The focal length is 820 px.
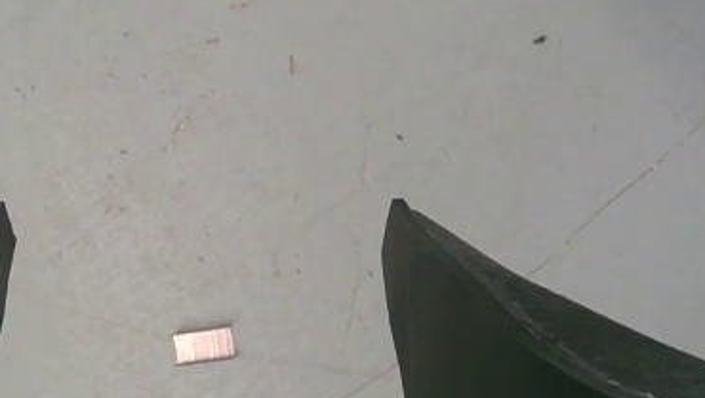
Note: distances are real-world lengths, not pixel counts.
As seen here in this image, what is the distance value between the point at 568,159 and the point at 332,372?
0.12m

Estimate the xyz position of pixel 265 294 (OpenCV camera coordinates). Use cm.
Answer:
(-3.6, 3.8, 33.5)

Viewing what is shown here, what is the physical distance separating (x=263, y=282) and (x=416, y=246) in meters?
0.21

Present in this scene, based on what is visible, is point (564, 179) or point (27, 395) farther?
point (27, 395)

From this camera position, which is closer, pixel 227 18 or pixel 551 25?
pixel 551 25

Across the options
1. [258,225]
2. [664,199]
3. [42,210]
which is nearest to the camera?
[664,199]

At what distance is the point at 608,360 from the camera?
8.8 centimetres

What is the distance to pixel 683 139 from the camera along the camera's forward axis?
1.001 ft

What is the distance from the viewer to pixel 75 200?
1.170 feet

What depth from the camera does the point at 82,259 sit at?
0.35m

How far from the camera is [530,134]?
316 millimetres

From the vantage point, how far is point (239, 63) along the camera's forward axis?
34.2cm

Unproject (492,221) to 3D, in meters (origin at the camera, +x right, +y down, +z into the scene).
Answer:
(0.049, 0.008, 0.318)

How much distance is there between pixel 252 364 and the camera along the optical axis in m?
0.34

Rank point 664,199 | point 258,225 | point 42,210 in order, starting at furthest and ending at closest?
1. point 42,210
2. point 258,225
3. point 664,199

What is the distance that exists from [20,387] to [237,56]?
0.588ft

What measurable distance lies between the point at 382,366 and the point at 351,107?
10.0cm

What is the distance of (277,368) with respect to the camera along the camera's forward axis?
1.093ft

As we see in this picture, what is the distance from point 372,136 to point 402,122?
13 millimetres

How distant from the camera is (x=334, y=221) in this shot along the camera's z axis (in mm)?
330

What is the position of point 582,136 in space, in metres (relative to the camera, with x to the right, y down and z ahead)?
(0.080, -0.023, 0.312)

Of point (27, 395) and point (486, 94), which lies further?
point (27, 395)

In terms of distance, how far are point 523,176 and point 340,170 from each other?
68 mm
